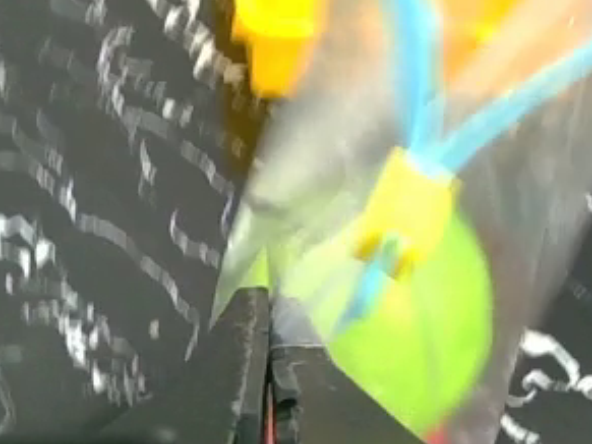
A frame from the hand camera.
Operator: Can you estimate how far the surface at (x=84, y=137) is from the surface at (x=206, y=306)? [centimetres]
Robot: 13.8 centimetres
Operator: Is it the case that the surface at (x=76, y=294) is closer to the camera than the surface at (x=253, y=161)? Answer yes or no.
Robot: yes
Operator: What is the direct line distance between the surface at (x=210, y=314) and the surface at (x=131, y=298)? [centimetres]
Robot: 4.0 centimetres
Operator: Depth reading at the surface at (x=70, y=227)? [centimetres]
Robot: 41.3 centimetres
Operator: Say the depth of the surface at (x=84, y=137). [centimetres]
Robot: 46.0 centimetres
Operator: How far is the surface at (x=131, y=298) from me, looking through this camera? [centimetres]
Robot: 38.8 centimetres
Operator: Based on this photo, what's the distance between the surface at (x=253, y=161) and the surface at (x=70, y=227)? [centimetres]
Robot: 11.3 centimetres
